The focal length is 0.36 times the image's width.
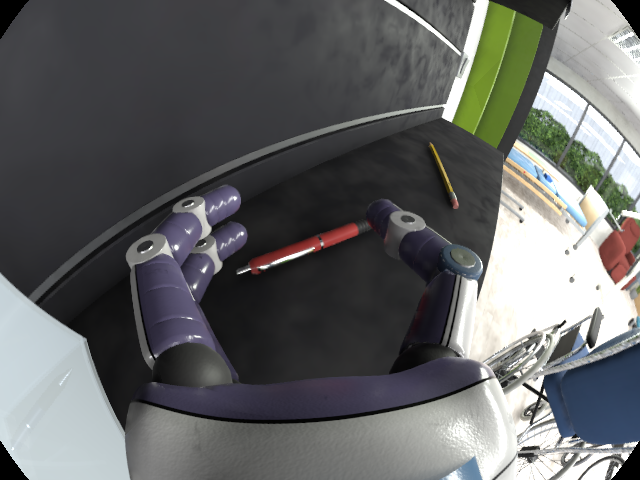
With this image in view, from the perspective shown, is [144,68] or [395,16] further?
[395,16]

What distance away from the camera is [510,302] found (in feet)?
4.15

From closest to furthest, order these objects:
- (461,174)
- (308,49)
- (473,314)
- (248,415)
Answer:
(248,415), (473,314), (308,49), (461,174)

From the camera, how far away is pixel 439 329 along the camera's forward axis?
0.05 metres

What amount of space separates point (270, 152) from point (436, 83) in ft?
1.32

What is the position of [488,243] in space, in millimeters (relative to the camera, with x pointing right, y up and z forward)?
(172, -4, 188)

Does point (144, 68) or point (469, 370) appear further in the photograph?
point (144, 68)

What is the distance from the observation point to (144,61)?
0.205ft

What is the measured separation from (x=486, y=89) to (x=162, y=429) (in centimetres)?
102.7

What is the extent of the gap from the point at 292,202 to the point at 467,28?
0.61 meters

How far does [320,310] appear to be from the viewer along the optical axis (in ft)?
0.43

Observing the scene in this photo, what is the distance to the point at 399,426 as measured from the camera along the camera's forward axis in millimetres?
23

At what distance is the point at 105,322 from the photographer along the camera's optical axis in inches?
3.85

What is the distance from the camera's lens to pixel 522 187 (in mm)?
2724

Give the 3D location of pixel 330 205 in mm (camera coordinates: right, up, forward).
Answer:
(9, 29, 193)

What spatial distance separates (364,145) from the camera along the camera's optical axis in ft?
0.93

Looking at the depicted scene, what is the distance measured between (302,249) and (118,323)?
139mm

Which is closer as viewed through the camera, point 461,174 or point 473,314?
point 473,314

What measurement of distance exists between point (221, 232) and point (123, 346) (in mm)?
101

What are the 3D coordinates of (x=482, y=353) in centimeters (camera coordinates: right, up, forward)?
(98.9, -69.1, 101.5)

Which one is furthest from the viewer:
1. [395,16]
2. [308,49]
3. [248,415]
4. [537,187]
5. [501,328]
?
[537,187]

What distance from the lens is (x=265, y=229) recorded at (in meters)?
0.17

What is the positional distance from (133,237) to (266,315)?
105mm
